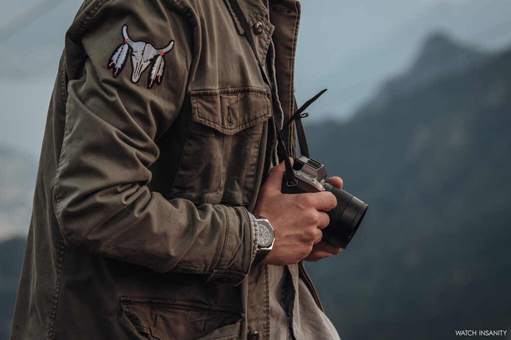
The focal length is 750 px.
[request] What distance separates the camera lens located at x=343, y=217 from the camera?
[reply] Roughly 42.4 inches
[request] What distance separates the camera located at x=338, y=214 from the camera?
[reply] Roughly 42.3 inches
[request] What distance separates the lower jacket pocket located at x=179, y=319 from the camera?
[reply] Roughly 38.7 inches
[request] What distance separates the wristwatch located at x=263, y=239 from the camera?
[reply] Roughly 38.8 inches
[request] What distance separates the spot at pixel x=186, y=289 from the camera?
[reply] Roughly 38.9 inches
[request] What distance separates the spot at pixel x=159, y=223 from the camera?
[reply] Roughly 35.8 inches
